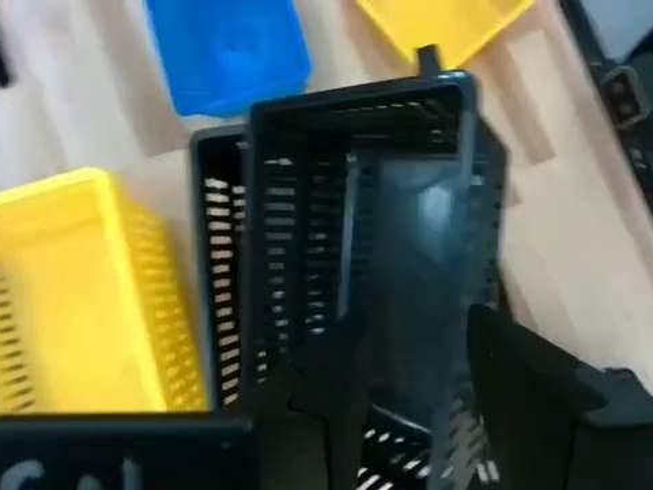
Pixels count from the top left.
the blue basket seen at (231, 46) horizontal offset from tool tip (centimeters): left by 14.6
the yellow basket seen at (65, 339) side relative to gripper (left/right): left
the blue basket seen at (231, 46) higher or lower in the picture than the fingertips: higher
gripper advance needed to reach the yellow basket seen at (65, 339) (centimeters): 11.5
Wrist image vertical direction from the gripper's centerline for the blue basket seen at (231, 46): up
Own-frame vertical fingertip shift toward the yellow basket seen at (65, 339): down
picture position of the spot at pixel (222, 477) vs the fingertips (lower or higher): lower
